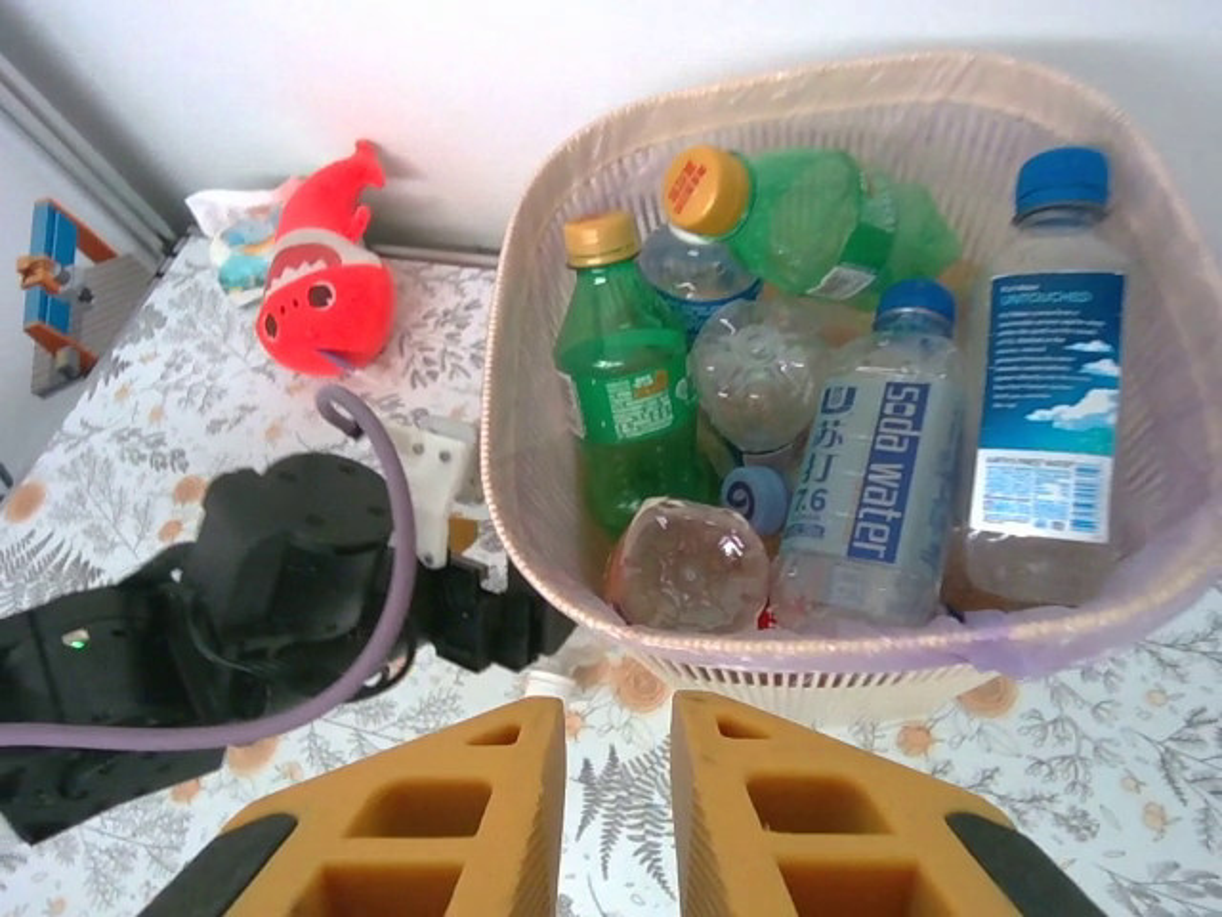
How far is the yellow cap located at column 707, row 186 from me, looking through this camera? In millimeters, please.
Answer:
about 261 mm
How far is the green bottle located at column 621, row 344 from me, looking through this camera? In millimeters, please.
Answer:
about 326 mm
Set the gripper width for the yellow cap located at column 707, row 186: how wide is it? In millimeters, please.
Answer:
about 31 mm
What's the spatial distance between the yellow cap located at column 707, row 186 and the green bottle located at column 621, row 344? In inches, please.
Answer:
about 3.3 in
